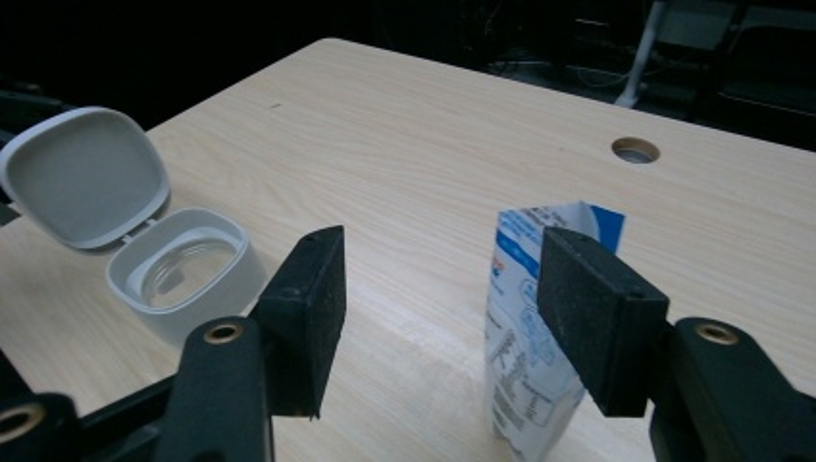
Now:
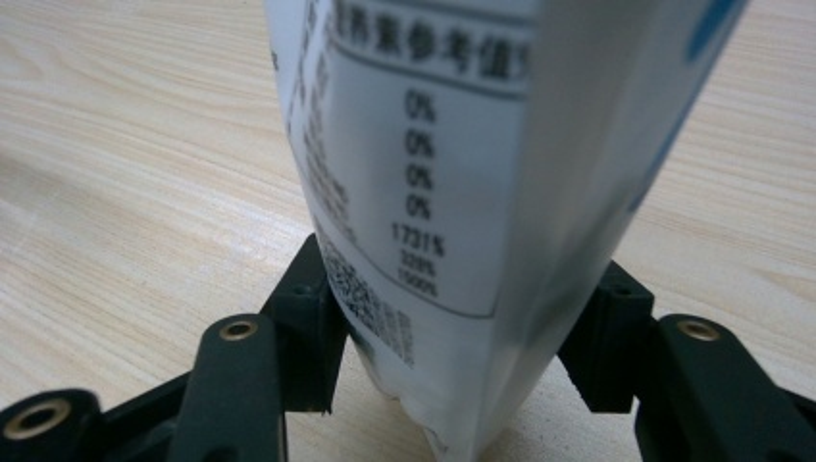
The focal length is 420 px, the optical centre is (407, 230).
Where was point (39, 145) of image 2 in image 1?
hidden
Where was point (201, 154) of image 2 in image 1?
[390, 282]
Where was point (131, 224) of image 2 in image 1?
[360, 321]
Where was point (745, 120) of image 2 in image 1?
[717, 295]
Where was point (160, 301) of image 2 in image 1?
[381, 367]
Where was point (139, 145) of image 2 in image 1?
[356, 271]
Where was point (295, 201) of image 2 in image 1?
[443, 319]
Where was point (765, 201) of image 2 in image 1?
hidden
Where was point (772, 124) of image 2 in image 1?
[734, 299]
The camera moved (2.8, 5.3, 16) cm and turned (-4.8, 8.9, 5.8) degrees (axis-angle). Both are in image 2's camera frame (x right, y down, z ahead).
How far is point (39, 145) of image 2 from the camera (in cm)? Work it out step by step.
In image 1: hidden, so can't triangulate
Depth ≈ 19.8 cm
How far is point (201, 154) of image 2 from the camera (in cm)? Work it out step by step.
In image 1: (390, 282)
Lens distortion: small
With the camera's turn undone = (390, 282) rotated by (4.8, -8.9, -5.8) degrees = (328, 252)
Parallax in x = 328 − 201 = 127 px
Pixels from centre = 328 − 407 = -79 px
Depth = (focal length × move right − pixels from centre × move ahead) / parallax = (420 × 2.8 − (-79) × 16) / 127 = (1176 − (-1264)) / 127 = 2440 / 127 = 19.2 cm
